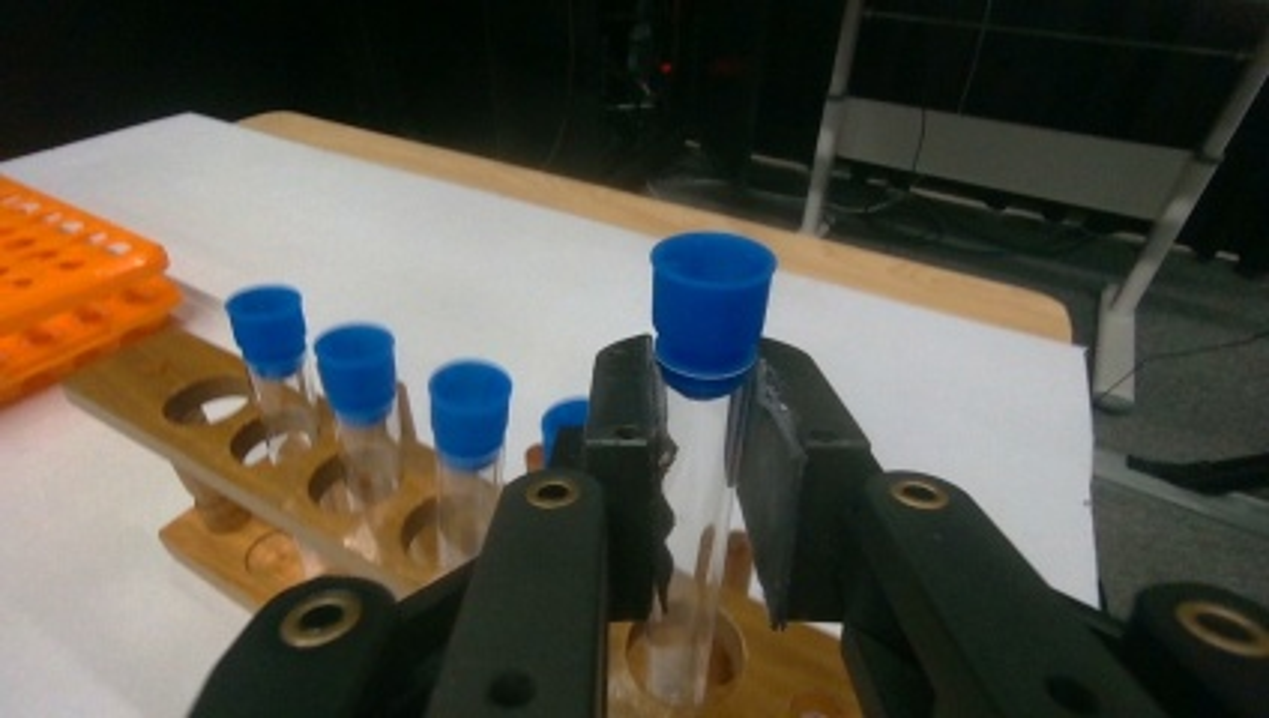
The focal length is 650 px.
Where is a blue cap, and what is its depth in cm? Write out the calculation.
Position in the image: (710, 264)
Opposite edges: (713, 234), (713, 396)
Span in the image = 396 - 234 = 162 px
Real span ≈ 1.8 cm
Distance = focal length × real span / span in the image = 650 × 1.8 / 162 = 7.2 cm
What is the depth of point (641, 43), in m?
1.985
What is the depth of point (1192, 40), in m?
1.470
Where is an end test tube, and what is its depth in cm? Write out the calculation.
Position in the image: (468, 384)
Opposite edges: (438, 463), (501, 463)
Span in the image = 501 - 438 = 63 px
Real span ≈ 1.3 cm
Distance = focal length × real span / span in the image = 650 × 1.3 / 63 = 13.4 cm
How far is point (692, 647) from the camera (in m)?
0.101
